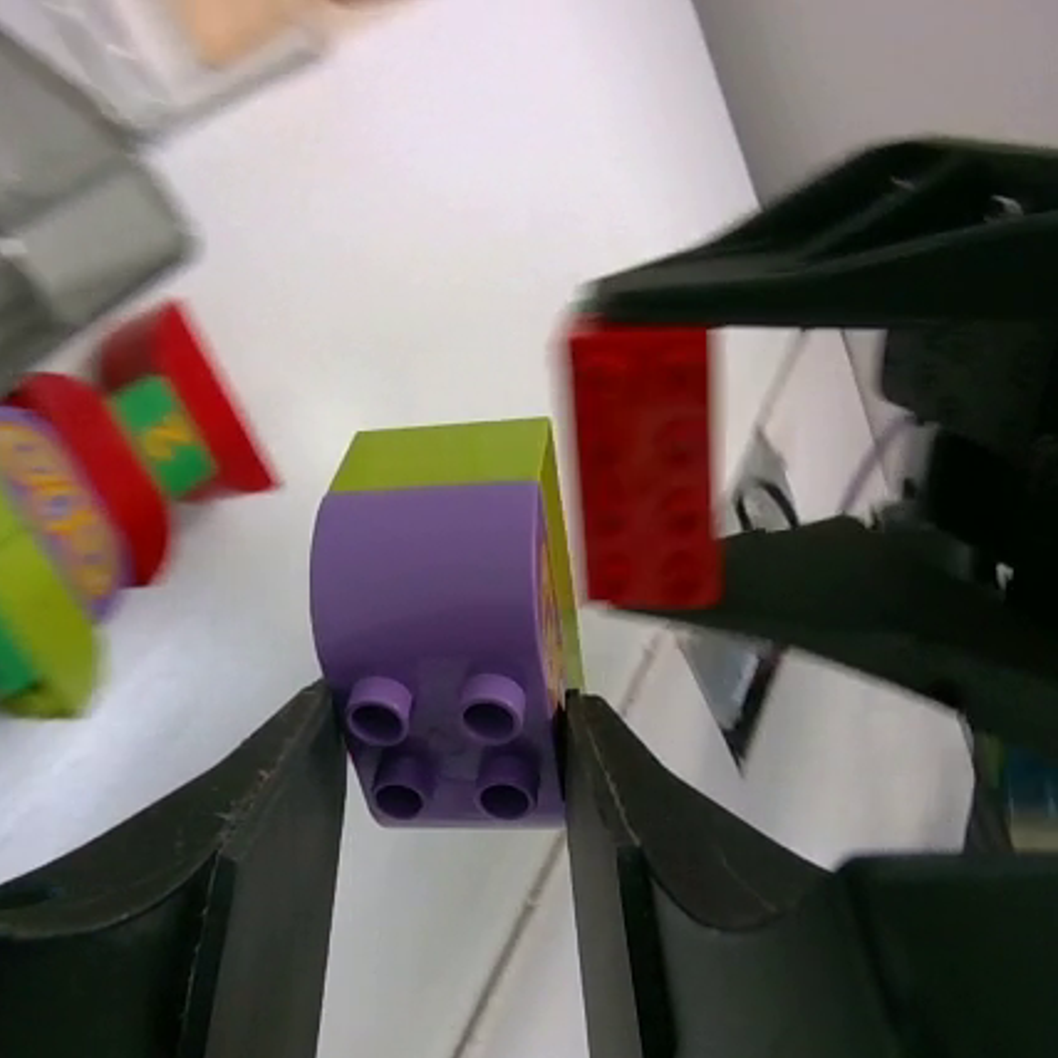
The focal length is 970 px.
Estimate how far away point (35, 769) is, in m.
0.27
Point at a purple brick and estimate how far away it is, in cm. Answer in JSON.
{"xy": [434, 625], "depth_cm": 13.2}
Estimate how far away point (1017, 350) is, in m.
0.20
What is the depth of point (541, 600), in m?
0.14
